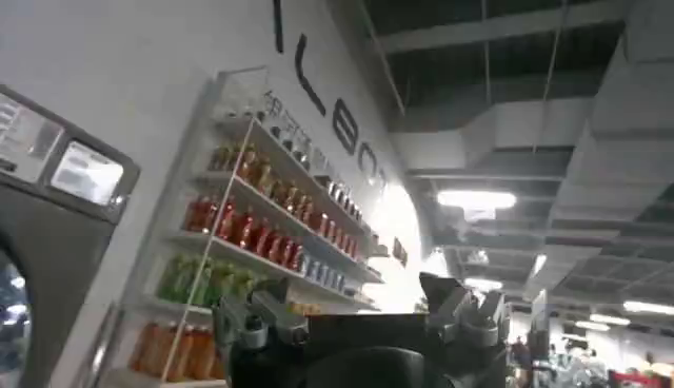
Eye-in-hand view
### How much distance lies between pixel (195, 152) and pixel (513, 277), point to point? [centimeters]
Approximately 744 cm.

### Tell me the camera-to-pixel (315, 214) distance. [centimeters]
Maybe 279 cm.

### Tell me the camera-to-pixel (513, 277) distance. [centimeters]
Close to 745 cm.

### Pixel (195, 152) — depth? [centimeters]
Somewhere near 181 cm.

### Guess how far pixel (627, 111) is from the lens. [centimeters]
Estimated at 354 cm.

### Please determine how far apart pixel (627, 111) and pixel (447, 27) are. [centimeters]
approx 203 cm

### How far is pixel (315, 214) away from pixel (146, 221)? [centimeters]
It comes to 134 cm.

